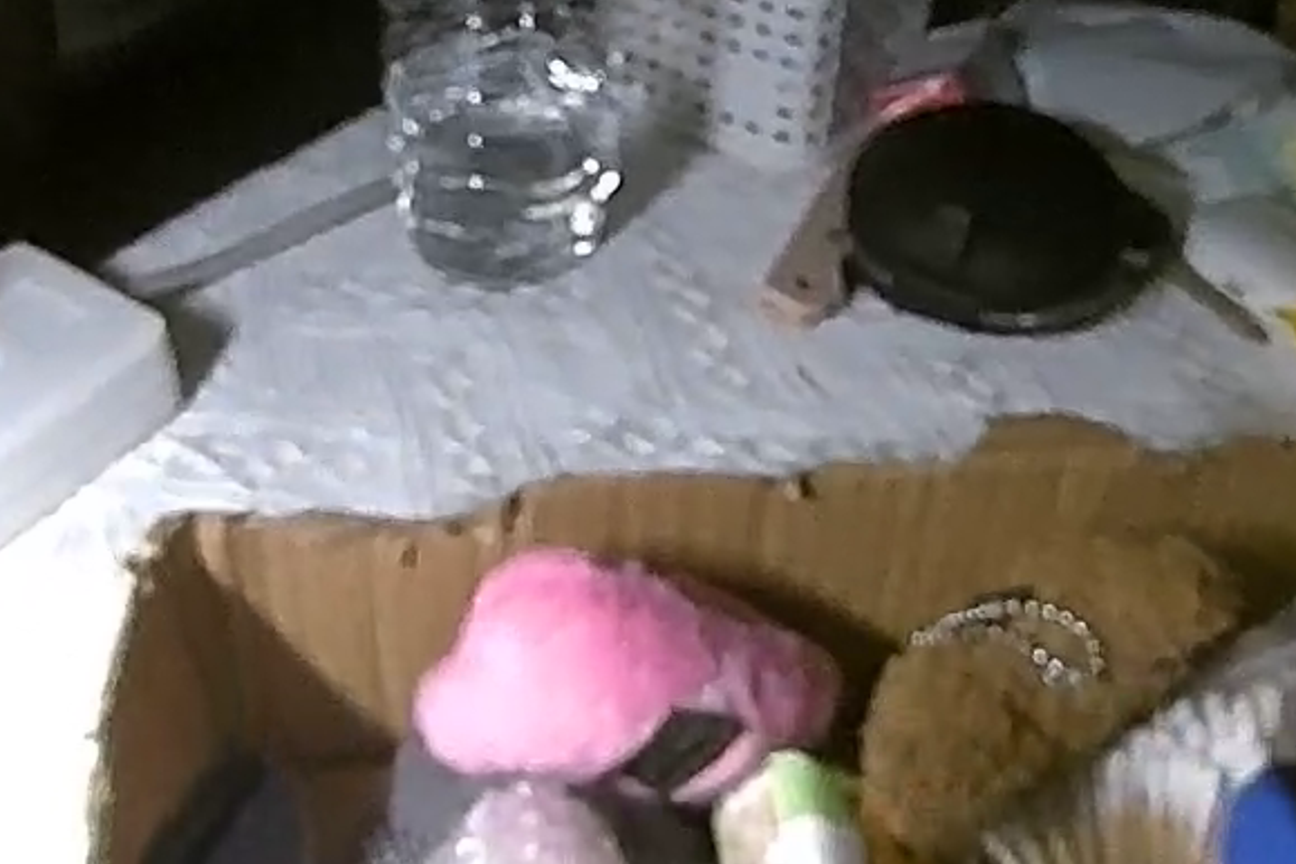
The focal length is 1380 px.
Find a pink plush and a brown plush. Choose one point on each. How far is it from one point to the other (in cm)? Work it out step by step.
Pink plush: pixel (616, 668), depth ≈ 21.5 cm
Brown plush: pixel (997, 746), depth ≈ 21.7 cm
Gap in the image plane ≈ 6.3 cm
Depth gap = 21.7 - 21.5 = 0.2 cm
Distance = √(gap in the image plane² + depth gap²) = √(6.3² + 0.2²) = 6.3 cm
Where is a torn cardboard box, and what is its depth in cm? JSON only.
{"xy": [983, 511], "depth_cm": 25.6}
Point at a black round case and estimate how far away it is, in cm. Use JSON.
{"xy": [997, 216], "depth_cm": 37.8}
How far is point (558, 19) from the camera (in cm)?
35.0
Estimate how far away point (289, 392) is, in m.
0.353
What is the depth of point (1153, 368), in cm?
39.7
